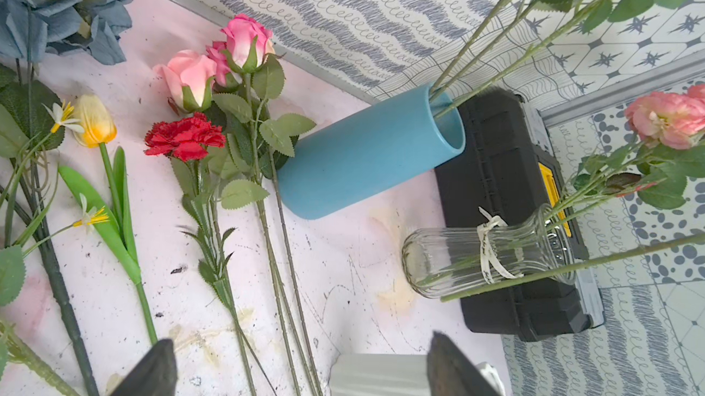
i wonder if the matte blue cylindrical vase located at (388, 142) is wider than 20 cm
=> no
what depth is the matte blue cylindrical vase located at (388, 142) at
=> Estimated at 35.4 cm.
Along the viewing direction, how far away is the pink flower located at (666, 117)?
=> Roughly 42.2 cm from the viewpoint.
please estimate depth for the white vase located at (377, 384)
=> It's roughly 37.9 cm from the lens.
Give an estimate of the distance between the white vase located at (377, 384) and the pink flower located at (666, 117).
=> Looks like 43.6 cm.
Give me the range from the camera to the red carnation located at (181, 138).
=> Its depth is about 33.0 cm.
